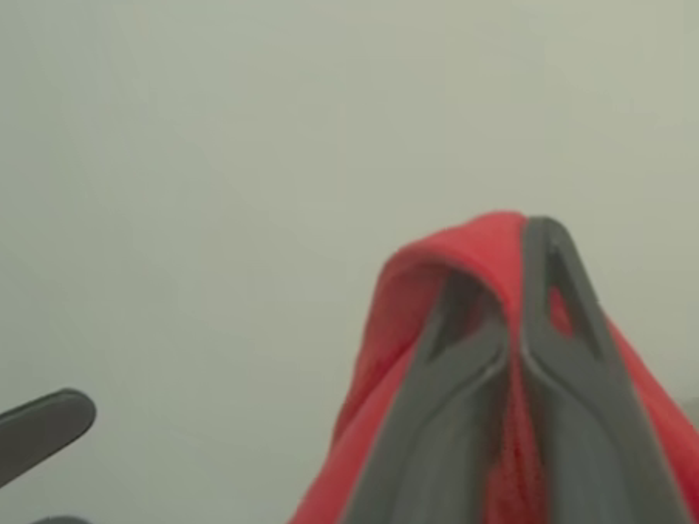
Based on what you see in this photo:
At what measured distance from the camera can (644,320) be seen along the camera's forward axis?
2.044 feet

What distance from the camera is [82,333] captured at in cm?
66.6

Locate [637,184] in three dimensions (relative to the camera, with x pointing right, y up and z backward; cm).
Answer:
(23.6, 6.4, -59.2)

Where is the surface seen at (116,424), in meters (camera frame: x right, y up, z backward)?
(-0.182, -0.131, -0.686)

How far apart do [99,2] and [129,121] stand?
3.40 inches

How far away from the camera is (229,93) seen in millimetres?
603

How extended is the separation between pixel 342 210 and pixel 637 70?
0.862 ft

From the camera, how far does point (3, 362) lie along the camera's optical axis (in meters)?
0.679

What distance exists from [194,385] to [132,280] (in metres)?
0.099

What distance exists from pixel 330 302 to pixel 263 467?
0.160 m

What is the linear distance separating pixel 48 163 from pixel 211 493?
0.300 metres

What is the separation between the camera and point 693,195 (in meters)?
0.590

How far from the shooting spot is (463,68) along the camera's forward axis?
1.903ft

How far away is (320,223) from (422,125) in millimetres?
113

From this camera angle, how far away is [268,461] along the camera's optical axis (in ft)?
2.259

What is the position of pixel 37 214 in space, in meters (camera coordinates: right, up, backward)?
(-0.228, 0.038, -0.642)

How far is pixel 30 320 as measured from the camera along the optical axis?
66.6 cm

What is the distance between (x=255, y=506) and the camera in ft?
2.302
